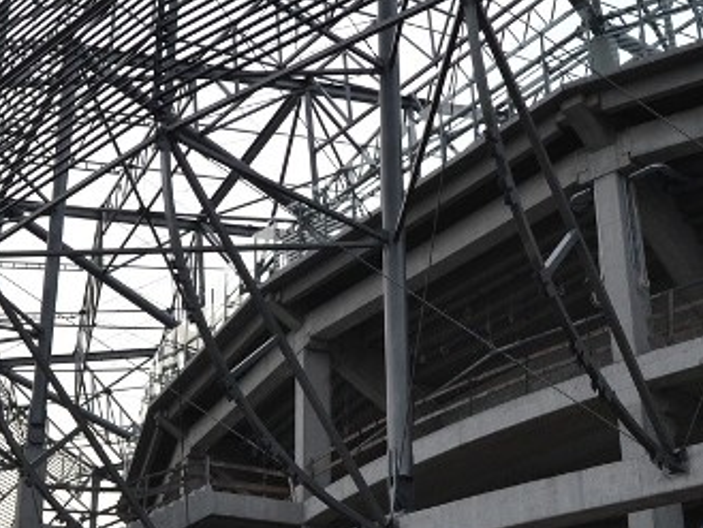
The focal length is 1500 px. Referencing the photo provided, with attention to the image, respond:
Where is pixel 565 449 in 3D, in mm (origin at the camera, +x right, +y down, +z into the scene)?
(3262, 2835, 23129)

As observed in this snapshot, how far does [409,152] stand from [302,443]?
5.49m

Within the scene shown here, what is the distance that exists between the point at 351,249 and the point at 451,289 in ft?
14.6

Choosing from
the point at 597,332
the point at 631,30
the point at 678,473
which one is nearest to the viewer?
the point at 678,473

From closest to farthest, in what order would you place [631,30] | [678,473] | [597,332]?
1. [678,473]
2. [631,30]
3. [597,332]

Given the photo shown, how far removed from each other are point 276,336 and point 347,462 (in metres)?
1.88

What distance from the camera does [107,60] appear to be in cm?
1925

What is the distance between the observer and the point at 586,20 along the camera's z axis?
2123 cm

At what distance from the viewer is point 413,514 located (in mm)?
19124

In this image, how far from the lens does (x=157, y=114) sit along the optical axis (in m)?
17.1

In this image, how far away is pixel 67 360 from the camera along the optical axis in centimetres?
3520

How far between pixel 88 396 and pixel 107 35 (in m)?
17.9

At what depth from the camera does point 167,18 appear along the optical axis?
59.8 ft

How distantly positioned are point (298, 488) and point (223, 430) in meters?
4.62

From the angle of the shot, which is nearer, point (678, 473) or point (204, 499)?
point (678, 473)

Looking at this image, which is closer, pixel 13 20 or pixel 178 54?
pixel 178 54

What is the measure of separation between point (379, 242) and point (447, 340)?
7180 millimetres

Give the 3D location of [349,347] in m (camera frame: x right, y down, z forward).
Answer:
(-0.04, 1.48, 26.82)

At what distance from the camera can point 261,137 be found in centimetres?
2646

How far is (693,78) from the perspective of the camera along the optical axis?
19317 mm

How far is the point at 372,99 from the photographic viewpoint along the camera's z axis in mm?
26254

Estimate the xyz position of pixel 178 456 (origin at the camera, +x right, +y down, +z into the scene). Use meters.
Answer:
(-3.97, 4.40, 34.60)

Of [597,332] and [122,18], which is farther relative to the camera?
[597,332]
